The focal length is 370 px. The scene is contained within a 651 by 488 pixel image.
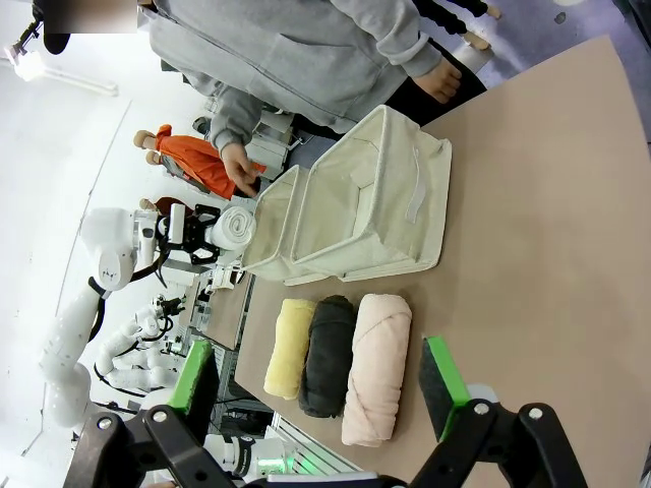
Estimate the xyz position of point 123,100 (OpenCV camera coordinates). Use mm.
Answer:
(-2974, -2209, 4518)

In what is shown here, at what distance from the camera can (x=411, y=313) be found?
0.53 metres

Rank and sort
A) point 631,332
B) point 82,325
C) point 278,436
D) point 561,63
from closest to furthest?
1. point 631,332
2. point 561,63
3. point 82,325
4. point 278,436

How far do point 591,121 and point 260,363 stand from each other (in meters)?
0.96

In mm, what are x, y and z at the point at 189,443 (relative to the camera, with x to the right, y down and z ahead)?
(-37, 51, 85)

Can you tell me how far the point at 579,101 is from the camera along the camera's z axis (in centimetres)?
35.1

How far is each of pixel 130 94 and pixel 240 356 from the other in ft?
16.20

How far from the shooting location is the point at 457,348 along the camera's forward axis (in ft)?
1.42

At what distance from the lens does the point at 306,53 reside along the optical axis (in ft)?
2.12

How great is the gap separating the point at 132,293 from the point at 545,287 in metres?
4.77

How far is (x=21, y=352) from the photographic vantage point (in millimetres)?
3194

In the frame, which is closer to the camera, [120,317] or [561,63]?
[561,63]

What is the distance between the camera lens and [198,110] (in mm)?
5036

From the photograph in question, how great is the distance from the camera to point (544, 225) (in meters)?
0.37

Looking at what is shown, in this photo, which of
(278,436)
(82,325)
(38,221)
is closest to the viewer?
(82,325)

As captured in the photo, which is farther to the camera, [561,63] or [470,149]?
[470,149]

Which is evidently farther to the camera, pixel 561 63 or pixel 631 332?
pixel 561 63

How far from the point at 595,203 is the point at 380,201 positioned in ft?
0.86

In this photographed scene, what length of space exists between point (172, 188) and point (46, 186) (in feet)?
5.93

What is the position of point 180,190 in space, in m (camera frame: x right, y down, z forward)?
(-2.065, -0.855, 4.888)

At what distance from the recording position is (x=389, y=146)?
0.49 m

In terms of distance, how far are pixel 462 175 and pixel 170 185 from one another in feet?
16.30

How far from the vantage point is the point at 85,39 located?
3.36 metres
